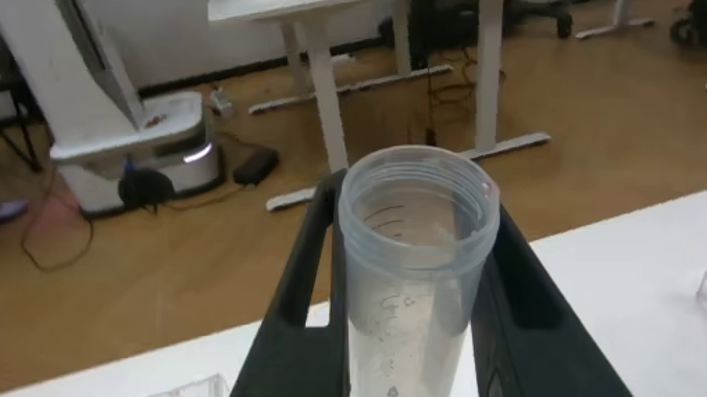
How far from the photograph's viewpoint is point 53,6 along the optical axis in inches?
56.94

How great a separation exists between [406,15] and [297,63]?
0.63 m

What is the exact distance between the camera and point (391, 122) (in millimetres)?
2175

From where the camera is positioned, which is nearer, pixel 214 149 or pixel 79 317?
pixel 79 317

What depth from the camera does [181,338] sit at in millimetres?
1262

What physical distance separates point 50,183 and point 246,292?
1.35m

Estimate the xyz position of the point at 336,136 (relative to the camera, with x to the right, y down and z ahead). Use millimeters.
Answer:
(-57, -218, 1601)

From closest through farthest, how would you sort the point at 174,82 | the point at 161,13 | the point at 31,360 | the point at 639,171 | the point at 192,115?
the point at 31,360 → the point at 639,171 → the point at 192,115 → the point at 161,13 → the point at 174,82

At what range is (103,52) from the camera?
1.61m

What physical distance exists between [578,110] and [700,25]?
1124mm

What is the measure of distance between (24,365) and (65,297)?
0.25m

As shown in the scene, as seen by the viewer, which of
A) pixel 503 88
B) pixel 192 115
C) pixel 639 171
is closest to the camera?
pixel 639 171

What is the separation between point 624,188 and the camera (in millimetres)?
1547

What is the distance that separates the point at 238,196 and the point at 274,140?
0.46 m

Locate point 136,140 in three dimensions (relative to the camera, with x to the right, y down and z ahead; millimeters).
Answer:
(-807, -214, 1694)

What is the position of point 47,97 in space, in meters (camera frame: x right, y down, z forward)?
(-1.069, -0.352, 1.593)

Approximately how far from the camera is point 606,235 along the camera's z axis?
38.1 centimetres

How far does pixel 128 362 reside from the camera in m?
0.34

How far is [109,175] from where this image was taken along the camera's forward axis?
1739 mm

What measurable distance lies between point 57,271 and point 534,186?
5.646ft

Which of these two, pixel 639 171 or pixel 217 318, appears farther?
pixel 639 171

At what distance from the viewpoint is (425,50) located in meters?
2.74

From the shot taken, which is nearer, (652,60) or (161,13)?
(652,60)
